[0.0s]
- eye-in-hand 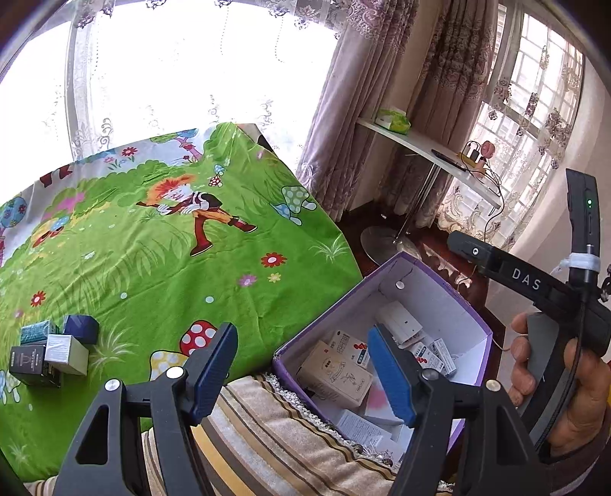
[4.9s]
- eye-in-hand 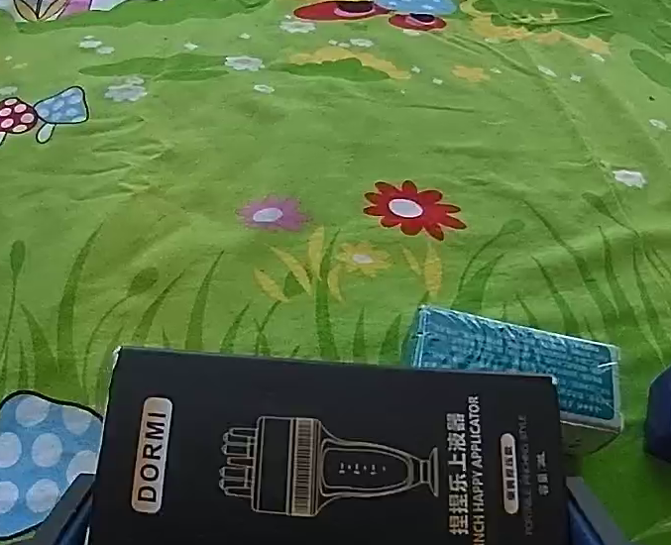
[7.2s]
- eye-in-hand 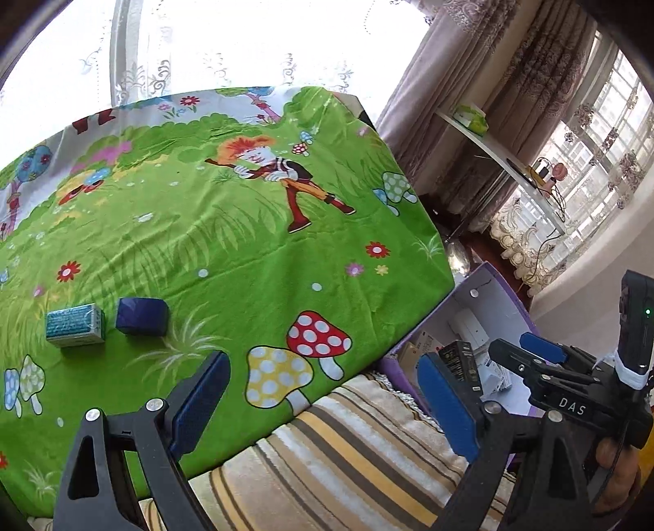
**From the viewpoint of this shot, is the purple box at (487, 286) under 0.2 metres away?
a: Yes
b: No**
b

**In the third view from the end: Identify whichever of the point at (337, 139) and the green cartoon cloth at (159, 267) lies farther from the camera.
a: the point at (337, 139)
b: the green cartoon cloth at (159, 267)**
a

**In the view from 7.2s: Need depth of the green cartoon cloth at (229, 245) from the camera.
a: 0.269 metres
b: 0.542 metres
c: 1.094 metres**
a

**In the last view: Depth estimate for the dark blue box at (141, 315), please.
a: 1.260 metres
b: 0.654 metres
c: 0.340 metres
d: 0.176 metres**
d

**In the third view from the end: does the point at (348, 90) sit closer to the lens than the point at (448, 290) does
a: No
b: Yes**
a

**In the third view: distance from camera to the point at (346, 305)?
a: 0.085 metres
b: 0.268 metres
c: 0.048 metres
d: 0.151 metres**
b

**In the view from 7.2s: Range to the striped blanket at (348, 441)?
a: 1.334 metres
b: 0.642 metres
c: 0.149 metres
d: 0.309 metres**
c

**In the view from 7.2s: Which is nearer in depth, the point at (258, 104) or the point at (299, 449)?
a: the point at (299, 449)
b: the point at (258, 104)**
a

